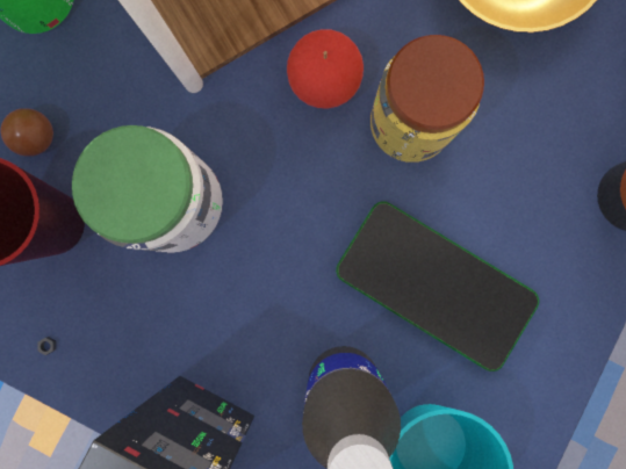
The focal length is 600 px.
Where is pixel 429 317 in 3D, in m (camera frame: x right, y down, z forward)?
(0.096, 0.068, 0.500)

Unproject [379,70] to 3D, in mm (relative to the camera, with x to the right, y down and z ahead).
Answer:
(57, -142, 520)

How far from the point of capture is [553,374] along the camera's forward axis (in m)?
0.504

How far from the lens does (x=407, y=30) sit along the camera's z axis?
52.2cm

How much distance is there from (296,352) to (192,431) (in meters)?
0.131

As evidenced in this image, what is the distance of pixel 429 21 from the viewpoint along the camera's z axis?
1.713 feet

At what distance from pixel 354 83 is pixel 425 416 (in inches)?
10.13

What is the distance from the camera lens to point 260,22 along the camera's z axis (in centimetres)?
51.5

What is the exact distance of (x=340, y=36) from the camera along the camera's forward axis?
1.552 ft

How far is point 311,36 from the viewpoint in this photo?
472 millimetres

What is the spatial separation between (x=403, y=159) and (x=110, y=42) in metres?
0.275

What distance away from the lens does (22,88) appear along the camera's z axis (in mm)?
525

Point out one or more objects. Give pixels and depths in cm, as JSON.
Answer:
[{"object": "cup", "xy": [450, 461], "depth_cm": 49.7}, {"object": "jar", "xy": [145, 190], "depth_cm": 39.9}, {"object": "ball", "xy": [27, 131], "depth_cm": 48.4}, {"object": "phone", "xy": [438, 286], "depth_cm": 50.1}]

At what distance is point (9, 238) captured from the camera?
0.489 meters

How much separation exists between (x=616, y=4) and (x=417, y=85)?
0.246 meters
